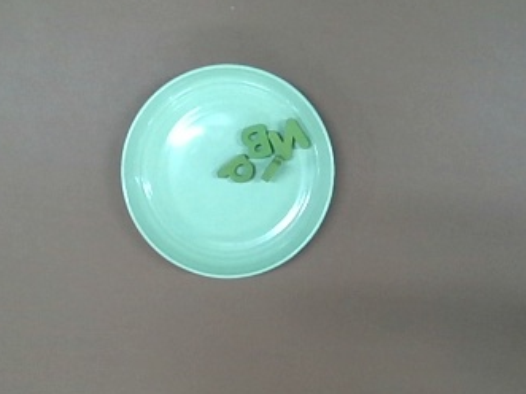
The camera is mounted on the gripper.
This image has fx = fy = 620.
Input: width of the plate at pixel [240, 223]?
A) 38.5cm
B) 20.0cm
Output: B
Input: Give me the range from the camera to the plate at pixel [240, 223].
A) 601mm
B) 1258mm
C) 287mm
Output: A
